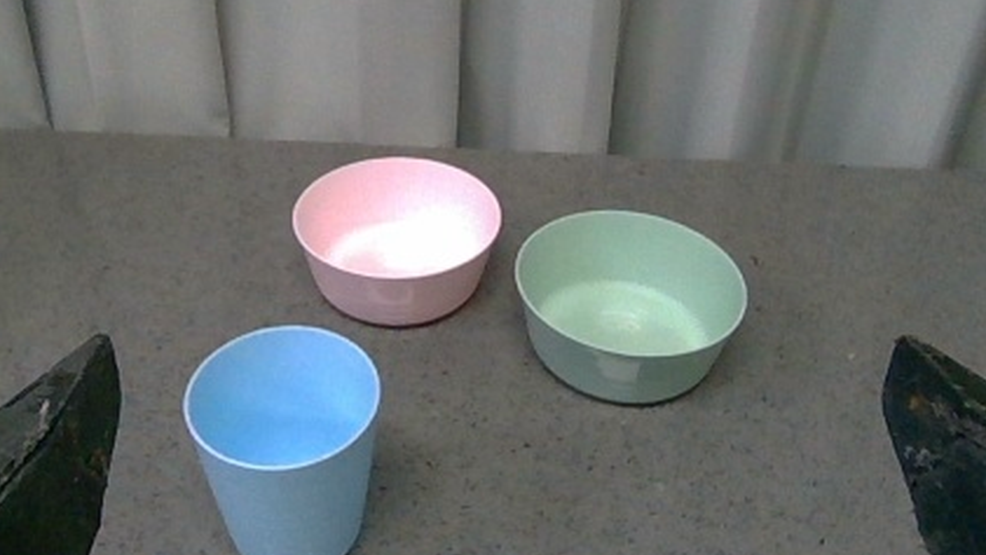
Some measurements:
### From which side should air be blown at the outer cup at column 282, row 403 to move it toward the photo's middle, right or left?
A: right
B: left
B

### To move the outer cup farther from the frame's centre, would a left or right pan of the camera help?
A: left
B: right
B

